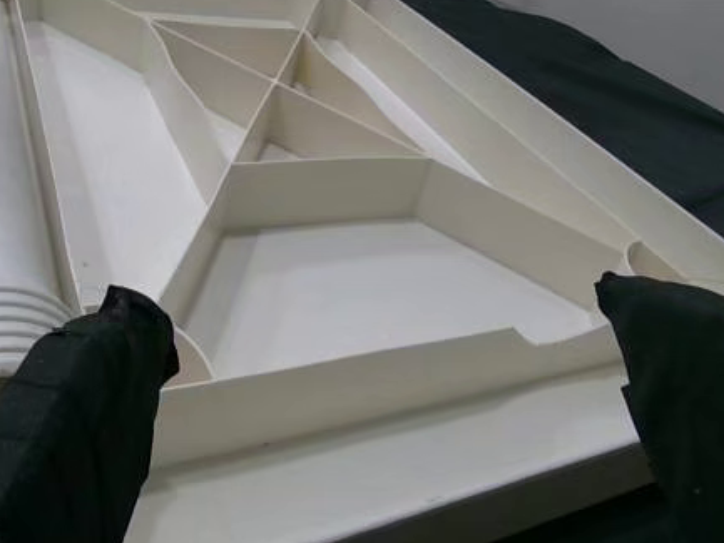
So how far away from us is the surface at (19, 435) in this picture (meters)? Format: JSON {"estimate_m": 0.064}
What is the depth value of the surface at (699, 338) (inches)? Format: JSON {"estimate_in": 3.2}
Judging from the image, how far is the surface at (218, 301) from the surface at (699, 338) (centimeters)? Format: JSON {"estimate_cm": 17.7}
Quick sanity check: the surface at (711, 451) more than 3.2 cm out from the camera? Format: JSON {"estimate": true}
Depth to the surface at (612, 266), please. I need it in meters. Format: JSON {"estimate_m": 0.279}
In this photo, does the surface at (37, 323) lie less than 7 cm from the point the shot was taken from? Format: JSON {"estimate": false}
